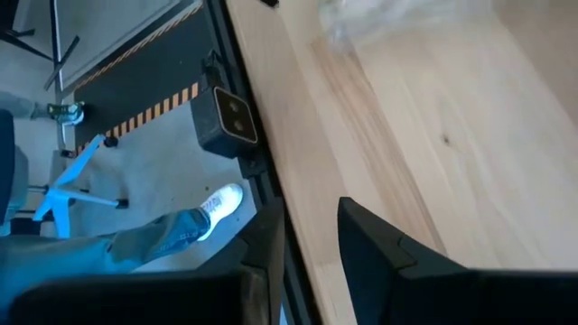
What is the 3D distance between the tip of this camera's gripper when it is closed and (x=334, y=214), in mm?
115

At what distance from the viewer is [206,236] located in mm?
1099

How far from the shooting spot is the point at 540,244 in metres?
0.17

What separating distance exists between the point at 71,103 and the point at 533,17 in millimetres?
2211

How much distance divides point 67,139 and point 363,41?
2032 millimetres

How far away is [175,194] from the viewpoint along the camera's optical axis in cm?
131.2

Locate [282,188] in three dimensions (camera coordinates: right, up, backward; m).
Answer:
(-0.005, -0.023, -0.242)

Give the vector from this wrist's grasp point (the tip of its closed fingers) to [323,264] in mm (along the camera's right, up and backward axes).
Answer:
(16, -59, -107)

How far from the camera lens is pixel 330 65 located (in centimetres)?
24.3

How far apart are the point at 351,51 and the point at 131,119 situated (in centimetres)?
156.4

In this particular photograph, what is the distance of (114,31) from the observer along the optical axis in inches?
68.67

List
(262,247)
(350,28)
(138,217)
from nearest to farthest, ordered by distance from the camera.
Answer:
(262,247), (350,28), (138,217)

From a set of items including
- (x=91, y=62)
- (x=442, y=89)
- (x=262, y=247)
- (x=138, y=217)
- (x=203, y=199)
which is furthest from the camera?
(x=91, y=62)

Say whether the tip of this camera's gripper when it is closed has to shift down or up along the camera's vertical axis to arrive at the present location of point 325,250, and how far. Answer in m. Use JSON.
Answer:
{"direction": "down", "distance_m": 0.049}

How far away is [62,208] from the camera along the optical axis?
4.732 ft

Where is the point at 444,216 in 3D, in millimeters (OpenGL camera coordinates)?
(102, -37, -189)

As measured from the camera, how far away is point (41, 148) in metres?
1.81

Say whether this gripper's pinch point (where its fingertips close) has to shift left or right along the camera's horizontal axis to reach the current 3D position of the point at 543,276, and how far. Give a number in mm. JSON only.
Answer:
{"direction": "right", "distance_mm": 19}

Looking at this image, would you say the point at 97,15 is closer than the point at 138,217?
No

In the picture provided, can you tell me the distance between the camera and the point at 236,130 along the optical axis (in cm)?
22.2

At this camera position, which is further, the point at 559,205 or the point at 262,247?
the point at 559,205

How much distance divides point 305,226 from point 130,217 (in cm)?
141.8

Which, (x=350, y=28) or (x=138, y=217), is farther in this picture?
(x=138, y=217)

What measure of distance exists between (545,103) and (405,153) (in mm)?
86

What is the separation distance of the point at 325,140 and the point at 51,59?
2.46m

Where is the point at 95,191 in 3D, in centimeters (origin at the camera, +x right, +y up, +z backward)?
(-101.8, -16.9, -153.1)

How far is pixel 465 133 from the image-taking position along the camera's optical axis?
192 mm
